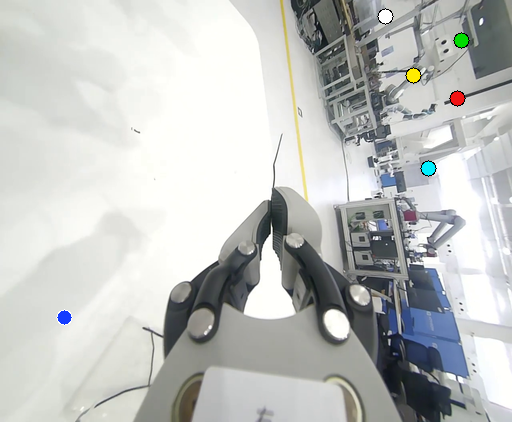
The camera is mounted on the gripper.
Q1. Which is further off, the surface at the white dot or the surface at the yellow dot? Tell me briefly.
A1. I think the surface at the white dot.

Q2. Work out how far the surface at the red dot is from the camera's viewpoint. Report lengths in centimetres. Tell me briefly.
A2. I'd say 409 centimetres.

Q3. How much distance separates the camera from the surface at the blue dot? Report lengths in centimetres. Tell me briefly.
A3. Approximately 20 centimetres.

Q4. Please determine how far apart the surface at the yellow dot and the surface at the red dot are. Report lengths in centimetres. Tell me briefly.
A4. I'd say 216 centimetres.

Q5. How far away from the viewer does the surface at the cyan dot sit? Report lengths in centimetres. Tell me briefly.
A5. Around 471 centimetres.

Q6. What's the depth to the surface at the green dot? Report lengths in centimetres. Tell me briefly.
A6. Close to 335 centimetres.

